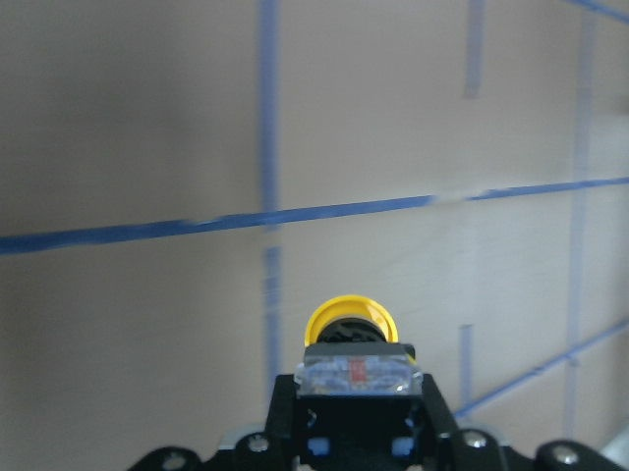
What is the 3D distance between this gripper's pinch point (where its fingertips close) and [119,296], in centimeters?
19.3

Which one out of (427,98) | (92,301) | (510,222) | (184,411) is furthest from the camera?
(510,222)

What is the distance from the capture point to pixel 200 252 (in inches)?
12.74

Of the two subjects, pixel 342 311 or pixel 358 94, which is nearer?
pixel 342 311

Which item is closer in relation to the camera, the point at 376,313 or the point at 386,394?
the point at 386,394

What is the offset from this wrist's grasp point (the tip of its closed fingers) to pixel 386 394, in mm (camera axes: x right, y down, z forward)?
(7, -14, -35)

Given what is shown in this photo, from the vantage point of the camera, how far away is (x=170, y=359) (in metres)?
0.32

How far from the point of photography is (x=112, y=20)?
281 millimetres

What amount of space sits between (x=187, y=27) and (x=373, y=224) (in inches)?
8.82

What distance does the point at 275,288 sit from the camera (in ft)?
1.19

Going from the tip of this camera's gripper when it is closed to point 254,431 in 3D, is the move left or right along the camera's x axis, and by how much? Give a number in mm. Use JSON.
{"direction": "left", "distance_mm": 29}

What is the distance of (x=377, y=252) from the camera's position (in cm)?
43.0

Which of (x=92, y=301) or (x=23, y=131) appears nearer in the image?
(x=23, y=131)

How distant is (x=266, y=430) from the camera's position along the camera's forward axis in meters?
0.12

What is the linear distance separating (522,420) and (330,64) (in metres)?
0.53

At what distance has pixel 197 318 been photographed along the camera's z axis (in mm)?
325

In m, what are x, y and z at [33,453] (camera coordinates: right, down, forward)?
(-0.167, 0.128, 0.267)

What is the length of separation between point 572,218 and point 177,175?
1.933 feet

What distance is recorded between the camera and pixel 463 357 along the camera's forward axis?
0.52 m

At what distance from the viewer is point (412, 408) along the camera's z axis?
12.7cm

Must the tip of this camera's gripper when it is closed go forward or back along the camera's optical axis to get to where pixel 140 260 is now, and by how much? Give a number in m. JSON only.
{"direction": "forward", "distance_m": 0.139}

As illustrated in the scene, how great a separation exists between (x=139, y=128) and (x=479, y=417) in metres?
0.49

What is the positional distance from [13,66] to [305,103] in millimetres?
199

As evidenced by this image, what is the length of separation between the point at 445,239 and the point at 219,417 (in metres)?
0.29

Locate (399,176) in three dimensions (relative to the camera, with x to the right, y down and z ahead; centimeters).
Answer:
(8.0, -6.0, 44.2)

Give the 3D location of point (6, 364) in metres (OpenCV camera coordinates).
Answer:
(-0.176, 0.072, 0.257)

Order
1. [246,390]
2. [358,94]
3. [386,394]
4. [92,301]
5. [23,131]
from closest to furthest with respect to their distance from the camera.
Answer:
[386,394], [23,131], [92,301], [246,390], [358,94]
